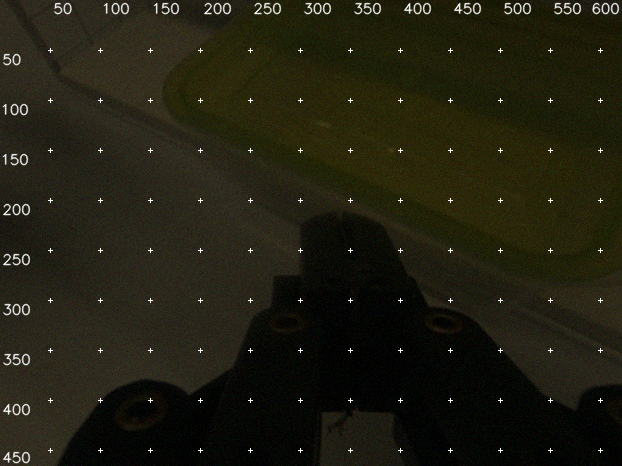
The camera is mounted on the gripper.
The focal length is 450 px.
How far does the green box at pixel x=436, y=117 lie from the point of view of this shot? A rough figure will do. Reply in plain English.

It's 20 centimetres away.

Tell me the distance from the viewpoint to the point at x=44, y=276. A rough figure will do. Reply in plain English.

Close to 19 centimetres.

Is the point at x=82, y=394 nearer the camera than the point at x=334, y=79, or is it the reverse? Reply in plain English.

The point at x=82, y=394 sits closer.

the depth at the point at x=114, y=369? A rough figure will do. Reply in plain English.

17 centimetres, roughly.

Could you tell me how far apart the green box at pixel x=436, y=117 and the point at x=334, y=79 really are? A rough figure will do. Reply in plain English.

Straight line: 5 centimetres.

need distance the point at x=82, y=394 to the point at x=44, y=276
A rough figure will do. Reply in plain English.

Close to 6 centimetres.

